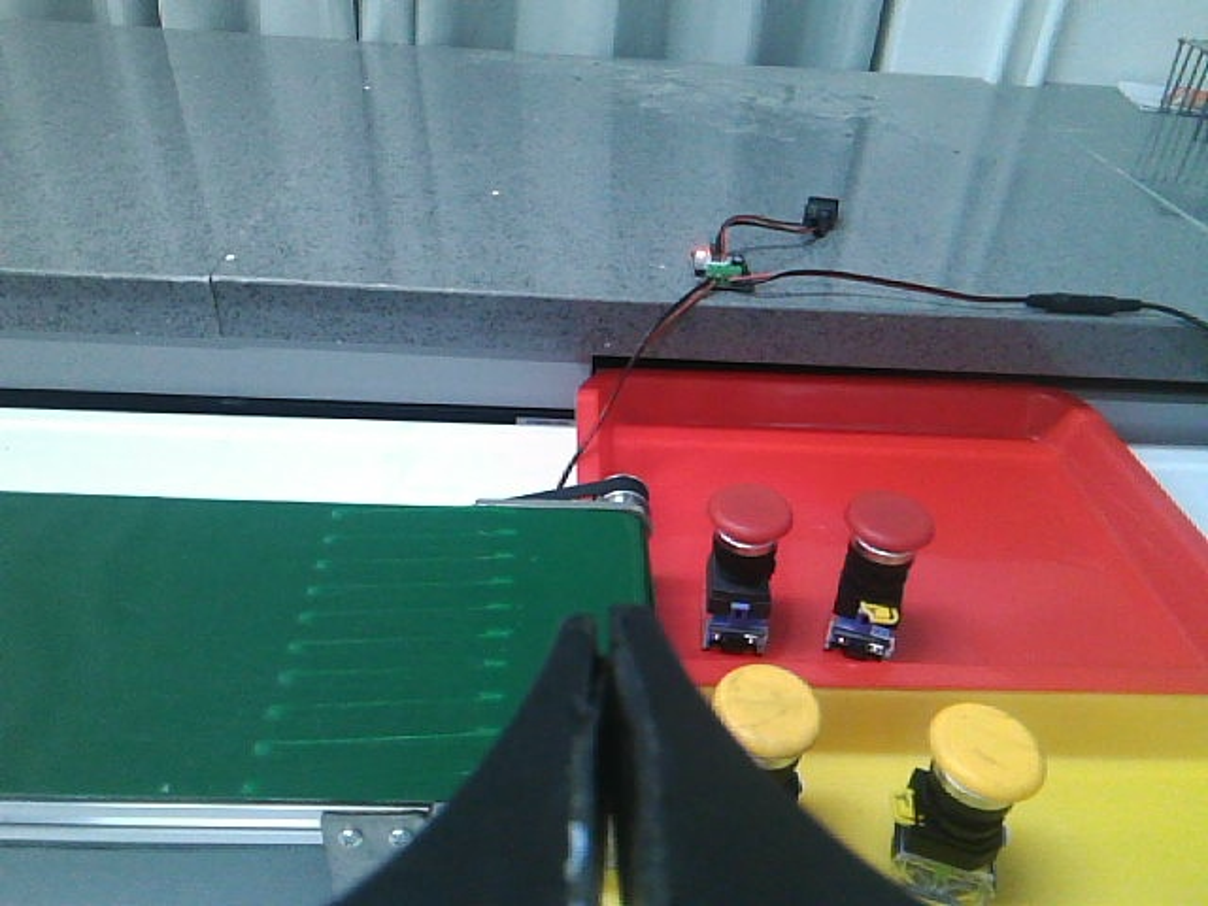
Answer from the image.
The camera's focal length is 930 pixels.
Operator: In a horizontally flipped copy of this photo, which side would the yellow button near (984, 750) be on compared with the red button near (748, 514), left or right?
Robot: left
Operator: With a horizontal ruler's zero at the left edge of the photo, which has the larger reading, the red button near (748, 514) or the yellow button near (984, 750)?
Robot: the yellow button
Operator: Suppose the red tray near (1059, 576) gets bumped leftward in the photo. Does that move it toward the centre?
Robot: yes
